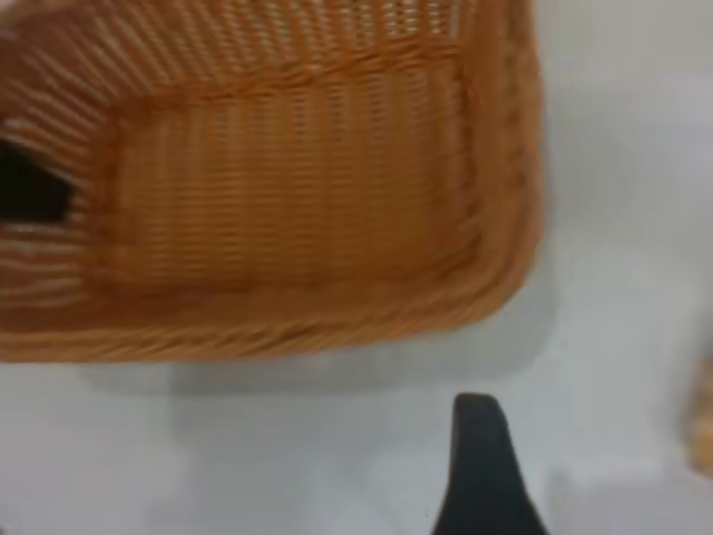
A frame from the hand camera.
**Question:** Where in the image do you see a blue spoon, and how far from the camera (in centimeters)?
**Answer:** No blue spoon in view, so I can't say.

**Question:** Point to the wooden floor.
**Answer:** I can't spot any wooden floor.

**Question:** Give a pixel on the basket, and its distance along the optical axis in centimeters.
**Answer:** [289, 190], 42.0 centimetres

